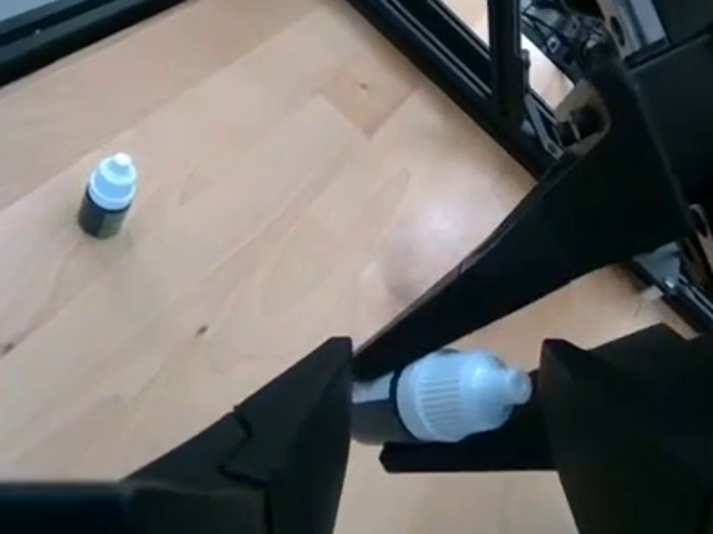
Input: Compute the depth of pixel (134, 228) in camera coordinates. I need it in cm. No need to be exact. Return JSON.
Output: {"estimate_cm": 29}
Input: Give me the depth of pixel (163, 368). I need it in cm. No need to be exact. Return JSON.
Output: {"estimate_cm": 26}
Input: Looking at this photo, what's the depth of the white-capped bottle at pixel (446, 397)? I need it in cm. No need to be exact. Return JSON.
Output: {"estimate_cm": 12}
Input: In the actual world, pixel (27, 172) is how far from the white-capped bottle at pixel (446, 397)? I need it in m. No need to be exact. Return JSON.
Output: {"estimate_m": 0.24}
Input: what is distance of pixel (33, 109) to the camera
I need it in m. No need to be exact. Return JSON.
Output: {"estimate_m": 0.29}
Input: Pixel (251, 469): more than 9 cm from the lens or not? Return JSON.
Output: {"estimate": false}
